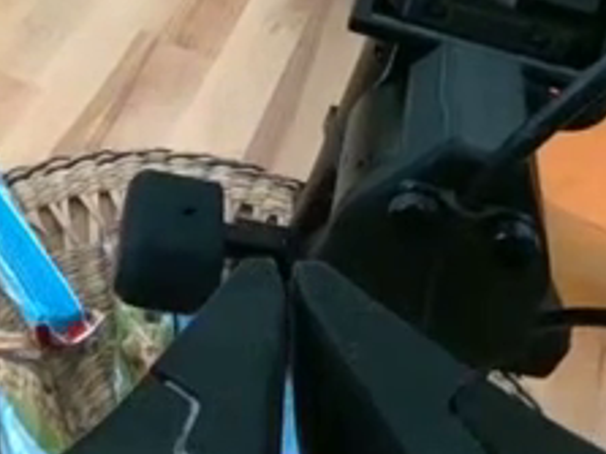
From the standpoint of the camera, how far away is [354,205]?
227 millimetres

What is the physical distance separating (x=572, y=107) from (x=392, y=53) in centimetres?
6.2

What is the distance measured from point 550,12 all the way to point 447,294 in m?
0.09

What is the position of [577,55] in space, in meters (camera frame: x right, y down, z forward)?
(0.077, -0.049, 0.255)

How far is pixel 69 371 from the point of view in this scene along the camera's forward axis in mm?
411

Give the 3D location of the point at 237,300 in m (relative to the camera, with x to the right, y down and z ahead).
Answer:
(-0.007, 0.008, 0.093)

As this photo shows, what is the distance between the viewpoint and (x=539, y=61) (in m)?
0.25

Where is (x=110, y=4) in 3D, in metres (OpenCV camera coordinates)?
(-0.133, -0.153, 0.585)

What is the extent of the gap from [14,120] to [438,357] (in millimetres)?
467

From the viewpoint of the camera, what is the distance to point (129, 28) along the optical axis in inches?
22.66

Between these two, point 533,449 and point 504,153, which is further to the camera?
point 504,153

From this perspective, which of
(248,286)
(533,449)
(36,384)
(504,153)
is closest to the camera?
(533,449)

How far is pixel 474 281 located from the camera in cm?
23.2

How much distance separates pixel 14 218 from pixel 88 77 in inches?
5.55

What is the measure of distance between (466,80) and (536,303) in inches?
2.35

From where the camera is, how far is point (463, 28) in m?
0.25

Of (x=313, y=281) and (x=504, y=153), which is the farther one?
(x=504, y=153)

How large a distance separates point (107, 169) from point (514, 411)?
440 millimetres

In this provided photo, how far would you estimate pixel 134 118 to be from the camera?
525 mm

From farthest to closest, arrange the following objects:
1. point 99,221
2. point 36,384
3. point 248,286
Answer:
point 99,221 → point 36,384 → point 248,286

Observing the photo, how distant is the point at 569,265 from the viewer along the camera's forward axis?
1.608 ft

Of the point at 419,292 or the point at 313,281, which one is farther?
the point at 419,292

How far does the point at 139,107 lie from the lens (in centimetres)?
53.3
